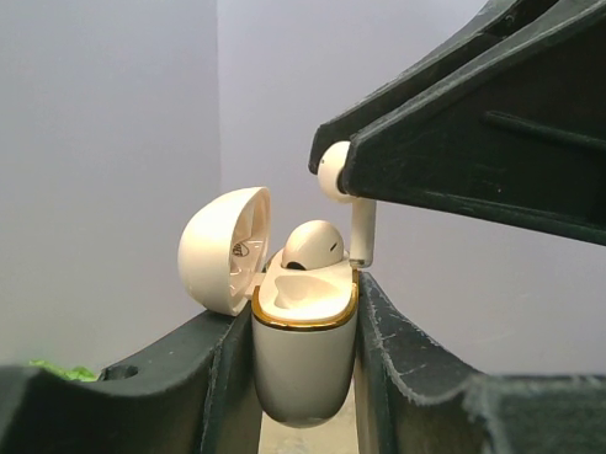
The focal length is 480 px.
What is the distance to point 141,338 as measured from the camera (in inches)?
33.43

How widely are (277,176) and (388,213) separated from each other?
22.4 cm

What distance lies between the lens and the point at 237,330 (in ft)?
0.324

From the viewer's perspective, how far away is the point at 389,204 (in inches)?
29.86

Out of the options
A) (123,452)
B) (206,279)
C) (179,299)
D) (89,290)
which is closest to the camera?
(123,452)

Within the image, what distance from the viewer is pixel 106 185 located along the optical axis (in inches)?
29.26

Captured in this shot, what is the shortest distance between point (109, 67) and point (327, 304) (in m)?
0.718

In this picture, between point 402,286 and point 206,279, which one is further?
point 402,286

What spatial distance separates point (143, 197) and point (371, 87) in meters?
0.409

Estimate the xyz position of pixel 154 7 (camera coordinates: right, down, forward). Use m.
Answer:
(-0.234, -0.347, 0.759)

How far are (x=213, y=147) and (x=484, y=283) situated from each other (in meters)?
0.544

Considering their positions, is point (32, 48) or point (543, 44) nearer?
point (543, 44)

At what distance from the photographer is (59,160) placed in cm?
67.7

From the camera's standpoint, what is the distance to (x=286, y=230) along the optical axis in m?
0.886

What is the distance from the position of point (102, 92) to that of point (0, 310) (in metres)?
0.325

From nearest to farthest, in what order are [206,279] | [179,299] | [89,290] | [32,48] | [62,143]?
[206,279]
[32,48]
[62,143]
[89,290]
[179,299]

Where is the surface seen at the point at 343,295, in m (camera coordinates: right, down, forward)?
(0.009, 0.016, 0.111)

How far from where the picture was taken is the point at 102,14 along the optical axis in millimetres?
691

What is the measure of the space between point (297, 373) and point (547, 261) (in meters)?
0.640

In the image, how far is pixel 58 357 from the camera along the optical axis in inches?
28.61

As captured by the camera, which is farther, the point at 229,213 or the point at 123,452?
the point at 229,213

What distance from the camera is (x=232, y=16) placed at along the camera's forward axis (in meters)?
0.854

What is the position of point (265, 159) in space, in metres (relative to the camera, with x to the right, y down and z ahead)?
(-0.067, -0.124, 0.879)
